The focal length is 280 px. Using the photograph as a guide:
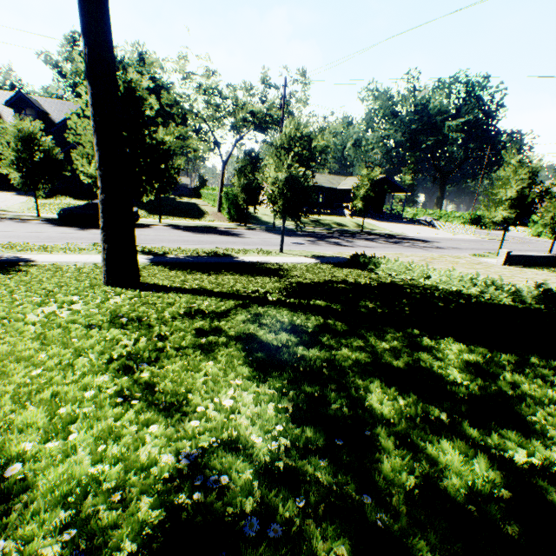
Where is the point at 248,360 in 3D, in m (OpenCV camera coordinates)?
(-0.34, 0.95, 3.17)

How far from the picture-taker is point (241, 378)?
2.88 m

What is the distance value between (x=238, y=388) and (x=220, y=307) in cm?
263

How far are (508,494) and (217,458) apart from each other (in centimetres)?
189

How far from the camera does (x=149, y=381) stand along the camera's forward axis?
2676mm

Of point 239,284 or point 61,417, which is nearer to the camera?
point 61,417

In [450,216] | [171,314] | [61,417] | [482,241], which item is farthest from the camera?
[450,216]

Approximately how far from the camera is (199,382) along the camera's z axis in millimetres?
2695

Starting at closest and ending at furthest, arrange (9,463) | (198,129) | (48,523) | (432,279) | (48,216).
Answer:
(48,523)
(9,463)
(432,279)
(48,216)
(198,129)

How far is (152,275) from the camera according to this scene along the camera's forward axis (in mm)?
8594

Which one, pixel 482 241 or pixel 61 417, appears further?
pixel 482 241

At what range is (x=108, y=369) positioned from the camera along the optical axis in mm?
2934

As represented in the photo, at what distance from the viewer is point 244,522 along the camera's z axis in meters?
1.49

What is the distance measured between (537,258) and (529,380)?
2042 centimetres

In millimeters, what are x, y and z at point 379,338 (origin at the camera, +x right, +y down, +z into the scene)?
(1416, 845, 3891)

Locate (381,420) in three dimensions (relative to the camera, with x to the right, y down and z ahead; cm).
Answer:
(87, 118, 232)

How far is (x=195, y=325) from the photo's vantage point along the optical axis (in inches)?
162

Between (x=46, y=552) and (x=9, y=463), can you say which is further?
(x=9, y=463)

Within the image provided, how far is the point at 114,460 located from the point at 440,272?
32.1 ft

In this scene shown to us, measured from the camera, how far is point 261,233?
22.5 metres

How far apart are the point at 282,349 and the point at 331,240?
19.3 meters

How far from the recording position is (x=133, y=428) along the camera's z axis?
81.4 inches

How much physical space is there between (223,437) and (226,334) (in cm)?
186
